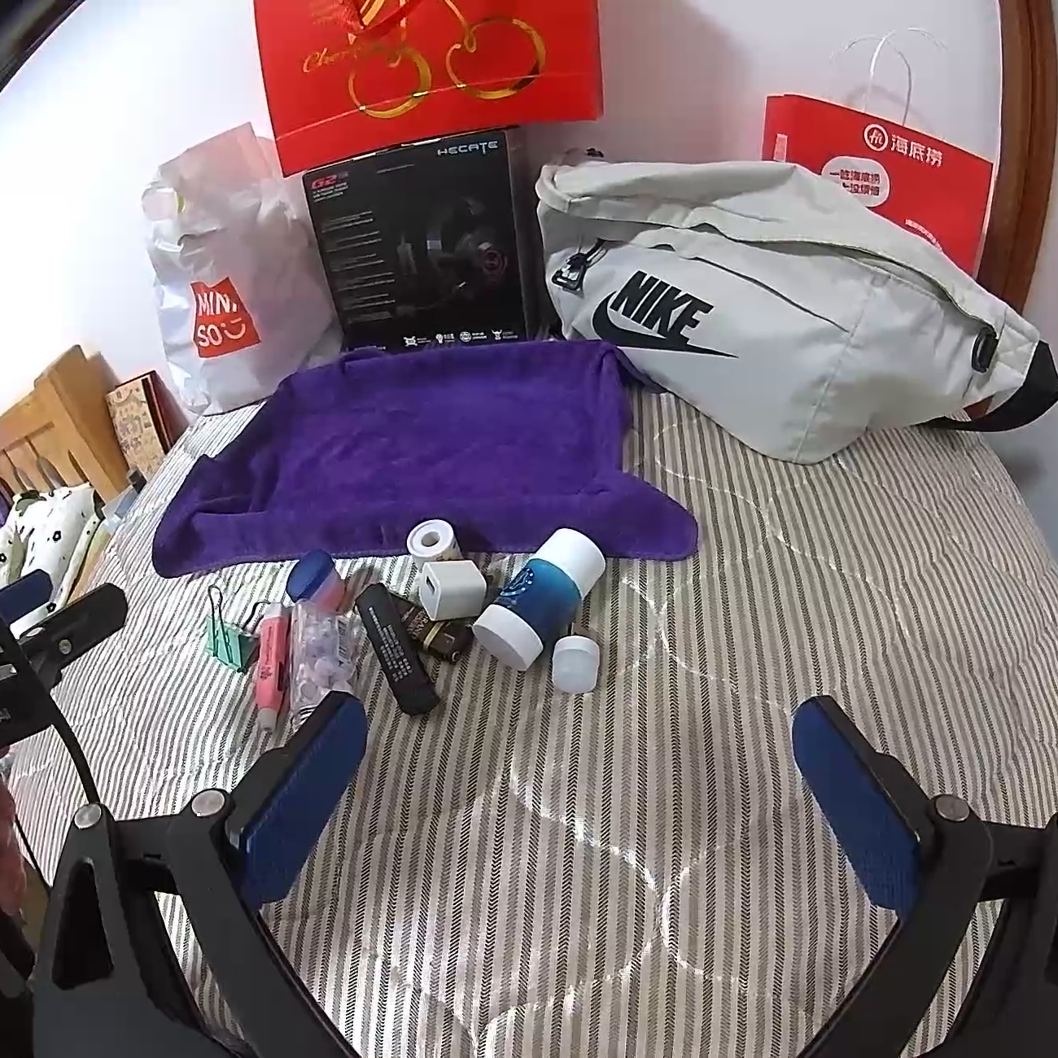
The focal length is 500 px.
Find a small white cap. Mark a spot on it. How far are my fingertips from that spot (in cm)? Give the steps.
Where the fingertips would meet: at (585, 690), depth ~ 12.9 cm
Small white cap: at (574, 664), depth ~ 24.0 cm
Forward = object depth - fingertip depth = 24.0 - 12.9 = 11.1 cm
Right of the fingertips ~ -0.4 cm
Down from the fingertips ~ 1.8 cm
Distance = sqrt(forward**2 + right**2 + down**2) = sqrt(11.1**2 + (-0.4)**2 + 1.8**2) = 11.3 cm
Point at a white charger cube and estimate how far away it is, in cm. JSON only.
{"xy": [452, 591], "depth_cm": 26.1}
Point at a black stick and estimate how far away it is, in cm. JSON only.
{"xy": [397, 648], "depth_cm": 25.1}
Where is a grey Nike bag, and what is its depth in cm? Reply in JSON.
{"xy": [782, 310], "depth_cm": 28.1}
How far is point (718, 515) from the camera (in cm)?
32.1
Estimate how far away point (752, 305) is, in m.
0.295
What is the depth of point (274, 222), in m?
0.348
